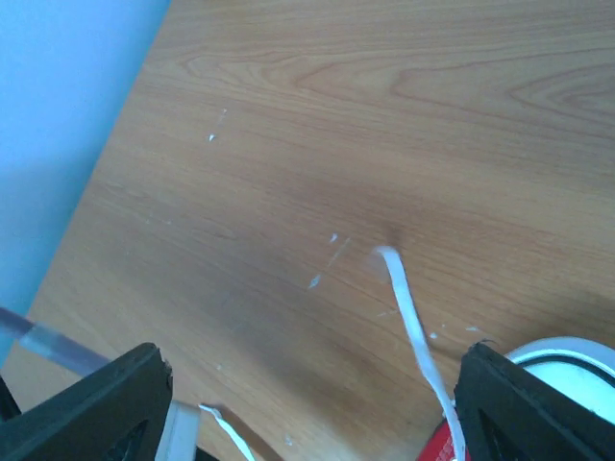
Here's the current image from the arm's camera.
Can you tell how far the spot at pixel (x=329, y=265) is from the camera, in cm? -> 30.4 cm
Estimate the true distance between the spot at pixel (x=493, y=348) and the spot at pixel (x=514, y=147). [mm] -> 133 mm
